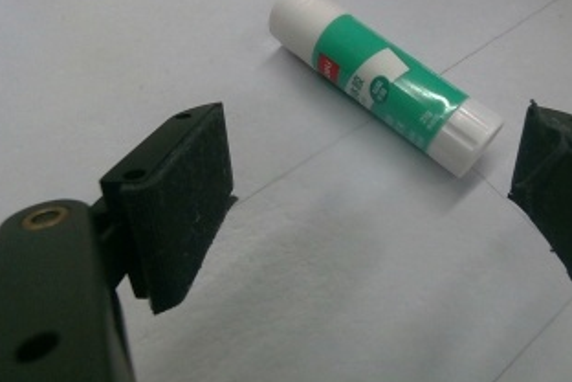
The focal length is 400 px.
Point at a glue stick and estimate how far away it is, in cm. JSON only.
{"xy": [431, 112], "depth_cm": 13.2}
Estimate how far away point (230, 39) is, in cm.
17.4
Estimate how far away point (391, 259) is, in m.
0.131
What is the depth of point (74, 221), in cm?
6.6
